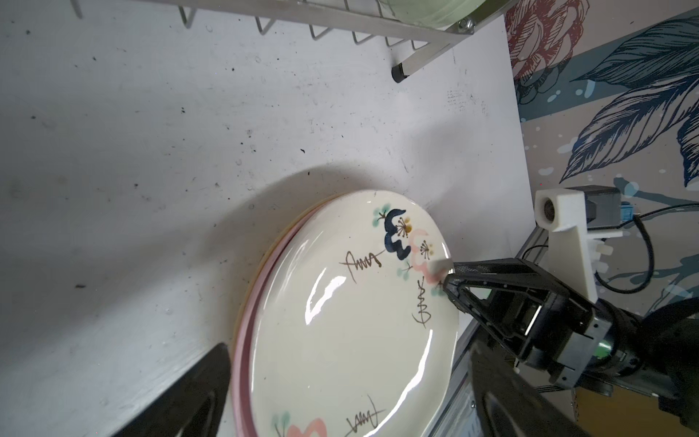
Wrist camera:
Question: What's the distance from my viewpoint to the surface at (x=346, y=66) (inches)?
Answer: That's 8.8 inches.

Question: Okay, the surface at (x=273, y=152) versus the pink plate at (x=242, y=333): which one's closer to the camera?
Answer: That's the pink plate at (x=242, y=333).

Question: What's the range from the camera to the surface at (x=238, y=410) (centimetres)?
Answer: 12.5 centimetres, roughly.

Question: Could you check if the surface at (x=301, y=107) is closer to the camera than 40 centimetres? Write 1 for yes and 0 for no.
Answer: 1

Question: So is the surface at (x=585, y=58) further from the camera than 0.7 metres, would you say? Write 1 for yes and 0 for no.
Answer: 0

